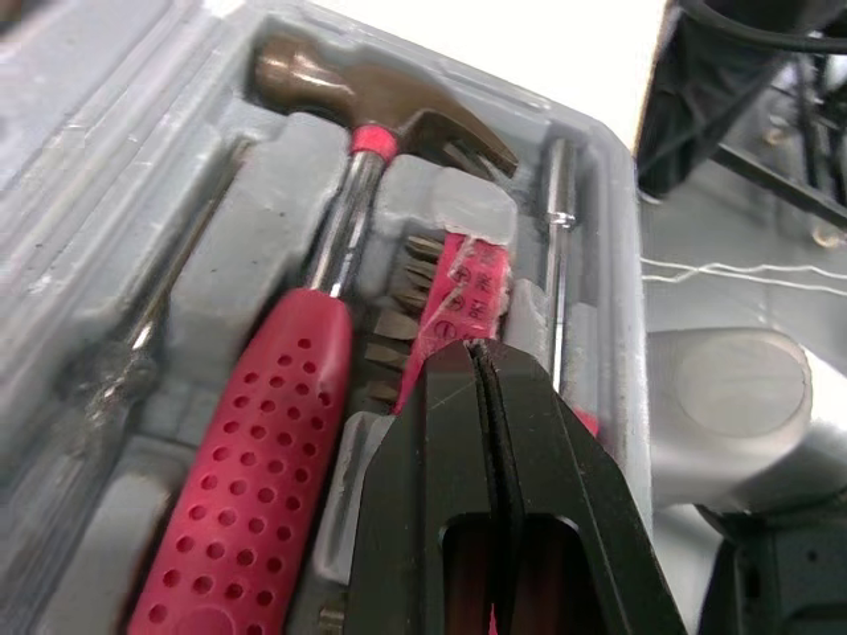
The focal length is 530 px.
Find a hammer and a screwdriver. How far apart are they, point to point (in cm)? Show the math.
Hammer: at (228, 561), depth ≈ 8.1 cm
Screwdriver: at (50, 503), depth ≈ 8.0 cm
Offset across the image ≈ 2.9 cm
Depth offset = 8.1 - 8.0 = 0.1 cm
Distance = sqrt(offset across the image^2 + depth offset^2) = sqrt(2.9^2 + 0.1^2) = 2.9 cm
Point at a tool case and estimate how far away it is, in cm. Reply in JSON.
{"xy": [130, 105], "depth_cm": 11.2}
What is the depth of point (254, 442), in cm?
9.0
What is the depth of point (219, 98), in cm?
12.2
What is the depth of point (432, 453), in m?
0.064
